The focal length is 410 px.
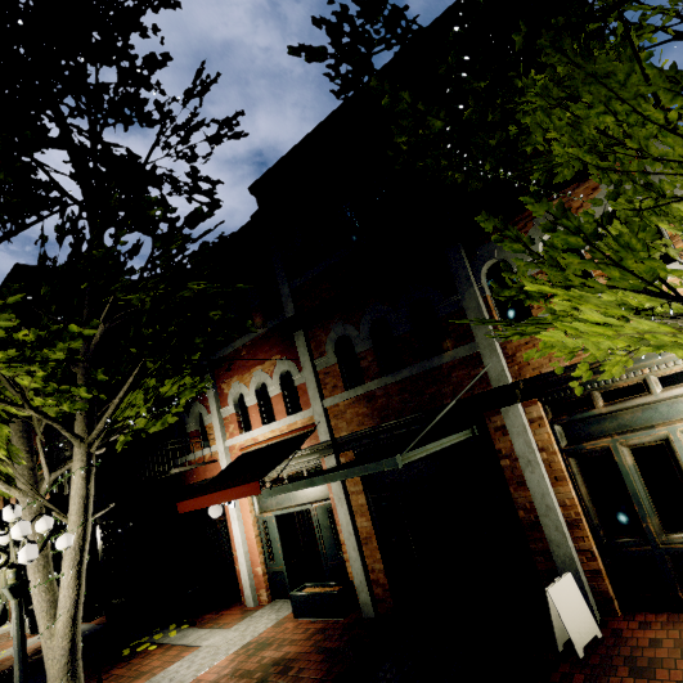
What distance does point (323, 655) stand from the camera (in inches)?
278

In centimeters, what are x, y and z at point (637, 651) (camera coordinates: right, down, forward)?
(352, 367, 472)

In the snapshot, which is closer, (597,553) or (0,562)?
(597,553)

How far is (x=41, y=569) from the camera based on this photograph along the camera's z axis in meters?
7.30

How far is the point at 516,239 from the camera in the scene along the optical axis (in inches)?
107

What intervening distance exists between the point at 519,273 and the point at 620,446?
429 centimetres

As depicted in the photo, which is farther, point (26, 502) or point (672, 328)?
point (26, 502)

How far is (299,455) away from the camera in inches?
395

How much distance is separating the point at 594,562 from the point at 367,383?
461cm

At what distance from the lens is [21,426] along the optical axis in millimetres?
8081

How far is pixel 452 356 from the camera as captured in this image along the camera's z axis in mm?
7108

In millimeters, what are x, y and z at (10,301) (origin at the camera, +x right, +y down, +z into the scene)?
(-3651, -446, 4807)

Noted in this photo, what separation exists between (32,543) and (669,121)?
28.8 ft

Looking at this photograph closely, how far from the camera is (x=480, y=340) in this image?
662 centimetres

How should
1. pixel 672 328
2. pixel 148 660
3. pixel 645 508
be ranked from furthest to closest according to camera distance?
pixel 148 660, pixel 645 508, pixel 672 328

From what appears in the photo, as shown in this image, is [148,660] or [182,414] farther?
[182,414]

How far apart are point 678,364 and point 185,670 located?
32.7 feet

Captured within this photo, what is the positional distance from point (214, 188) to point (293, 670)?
468 inches

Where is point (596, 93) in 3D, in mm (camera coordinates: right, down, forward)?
(1422, -1380, 2186)

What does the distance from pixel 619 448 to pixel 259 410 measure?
820cm

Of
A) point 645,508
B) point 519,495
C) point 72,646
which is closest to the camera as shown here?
point 645,508

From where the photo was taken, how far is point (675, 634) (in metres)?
4.77

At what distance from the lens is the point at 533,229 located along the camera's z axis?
247 inches
